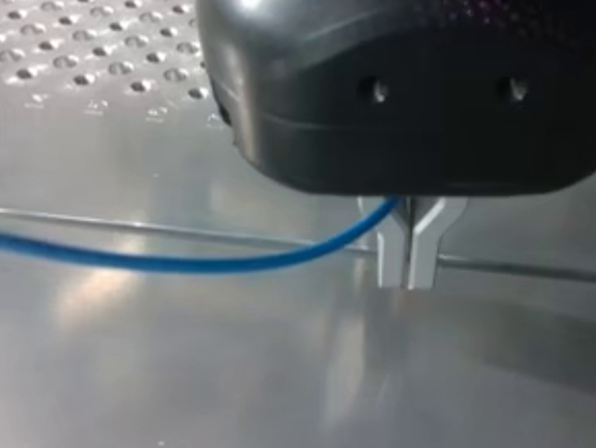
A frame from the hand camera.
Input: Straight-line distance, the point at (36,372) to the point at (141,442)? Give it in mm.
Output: Roughly 31mm.
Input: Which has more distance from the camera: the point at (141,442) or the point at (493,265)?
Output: The point at (493,265).
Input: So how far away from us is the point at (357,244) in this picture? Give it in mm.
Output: Roughly 180mm.
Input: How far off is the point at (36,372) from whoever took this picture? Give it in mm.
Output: Roughly 148mm.
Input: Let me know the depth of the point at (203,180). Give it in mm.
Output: Roughly 198mm.
